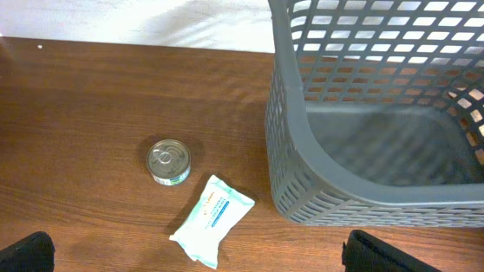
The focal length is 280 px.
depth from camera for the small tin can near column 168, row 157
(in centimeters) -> roughly 48.5 centimeters
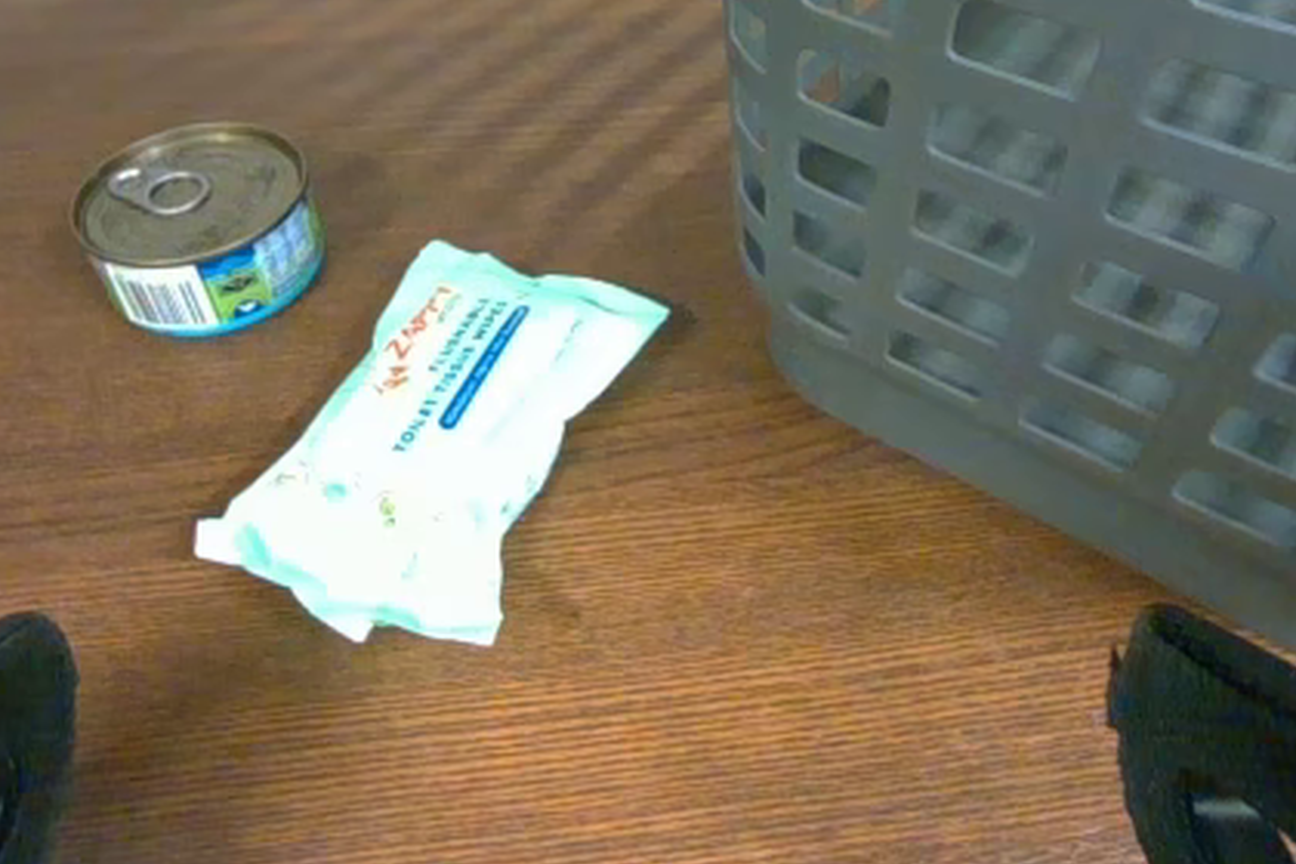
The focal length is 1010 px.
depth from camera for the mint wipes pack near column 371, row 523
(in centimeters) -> roughly 24.7 centimeters
